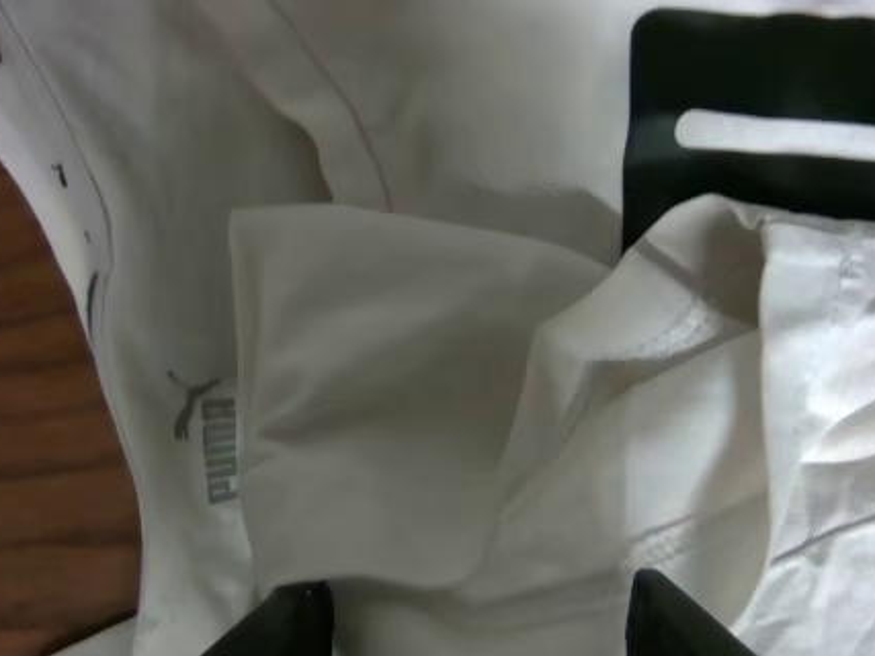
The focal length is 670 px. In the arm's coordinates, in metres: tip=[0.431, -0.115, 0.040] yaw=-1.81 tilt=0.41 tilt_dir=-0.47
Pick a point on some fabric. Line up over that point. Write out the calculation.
Fabric: at (777, 408)
Where the gripper would land: (440, 514)
Gap right in the picture ≈ 0.063 m
Gap up in the picture ≈ 0.025 m
Picture right, in the arm's axes = (cos(yaw), sin(yaw)) = (cos(-1.81), sin(-1.81)) = (-0.237, -0.972)
Picture up, in the arm's axes = (-sin(yaw), cos(yaw)) = (0.972, -0.237)
Move = gap right × picture right + gap up × picture up = 0.063 × (-0.237, -0.972) + 0.025 × (0.972, -0.237) = (0.009, -0.067) m
New position = tip + move = (0.431, -0.115) + (0.009, -0.067) = (0.440, -0.182) m
Distance to move = √(0.009² + (-0.067)²) = 0.068 m
Already lined up (within 0.02 m)? 0.068 ≥ 0.02, so no
